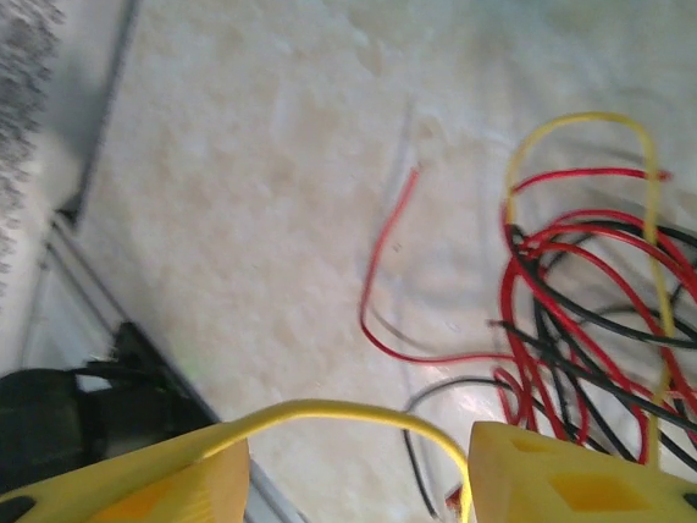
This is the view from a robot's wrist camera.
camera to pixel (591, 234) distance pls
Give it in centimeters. approximately 21 cm
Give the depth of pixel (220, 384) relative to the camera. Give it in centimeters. approximately 38 cm
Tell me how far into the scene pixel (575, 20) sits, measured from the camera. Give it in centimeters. approximately 22 cm
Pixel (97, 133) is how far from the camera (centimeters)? approximately 57 cm
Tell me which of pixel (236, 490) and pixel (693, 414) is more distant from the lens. pixel (693, 414)
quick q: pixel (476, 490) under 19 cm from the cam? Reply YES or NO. YES
